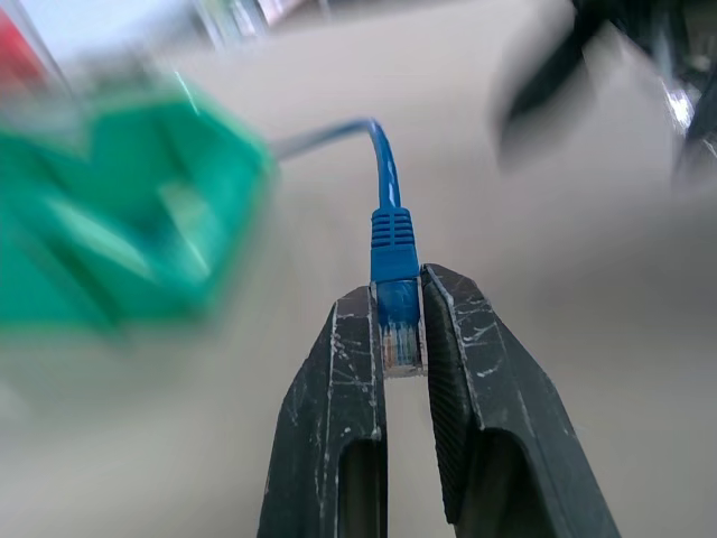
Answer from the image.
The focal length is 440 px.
Which is at a greater distance from the camera, the surface at (464, 404) or the surface at (216, 154)?
surface at (216, 154)

Which is at a greater distance from the camera, the surface at (434, 413) or the surface at (529, 117)?
surface at (529, 117)

Which is at a greater distance from the camera, the surface at (537, 107) or the surface at (525, 419)?
surface at (537, 107)

How far into the scene is the surface at (337, 348), counting from the camera? Give it in meters.
0.070

What's the 3D distance the surface at (434, 413) to the surface at (464, 404)? Give it in meters.
0.015

How far is it from the surface at (529, 117) over to the surface at (537, 107)? Give it in meters.
0.005

How far does the surface at (216, 154) sit from the surface at (525, 419)? Give it in meters.
0.216

